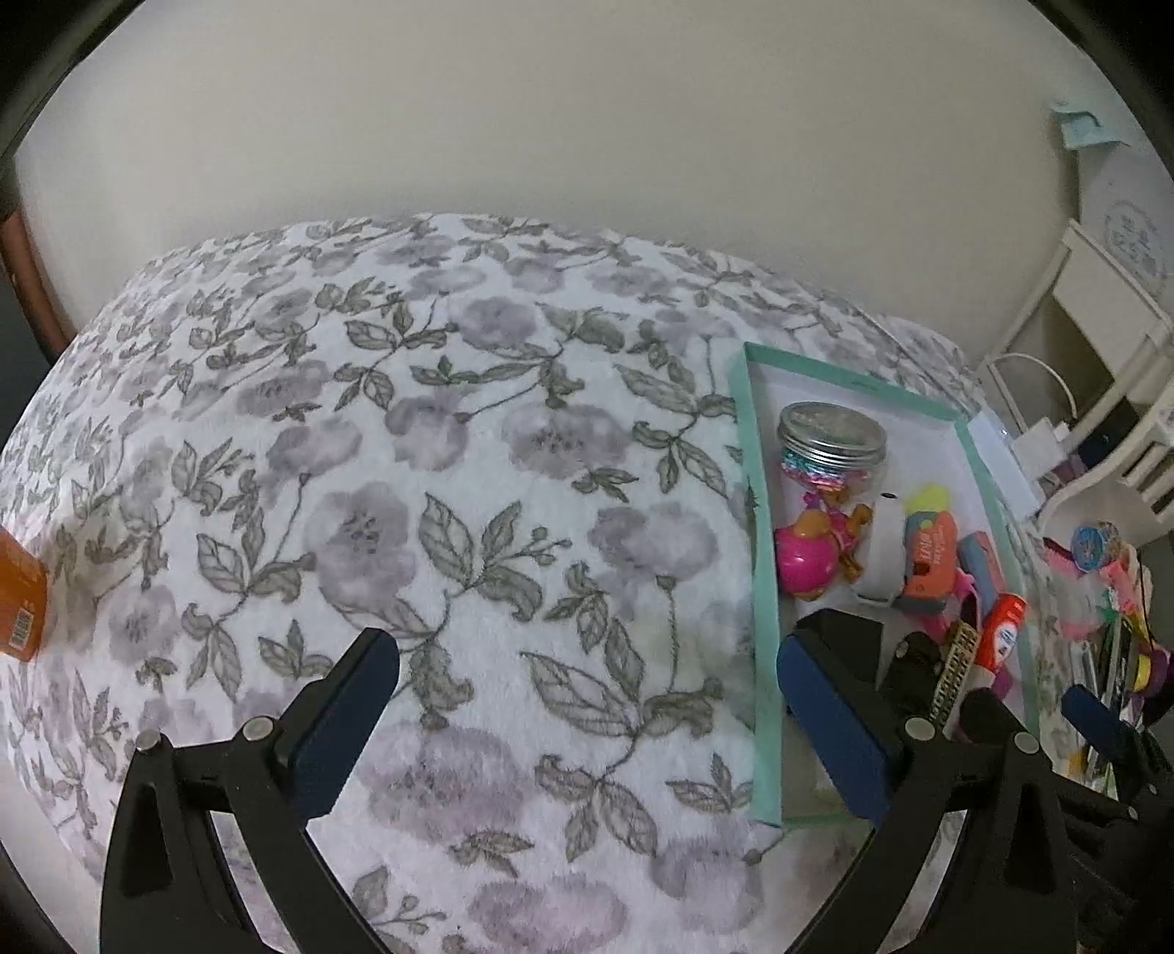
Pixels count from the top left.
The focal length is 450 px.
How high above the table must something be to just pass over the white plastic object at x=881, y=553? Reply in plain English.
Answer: The top of the white plastic object at x=881, y=553 is 5.1 cm above the table.
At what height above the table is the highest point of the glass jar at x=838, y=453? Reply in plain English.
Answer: Measured up from the table, the highest point of the glass jar at x=838, y=453 is at 4.9 cm.
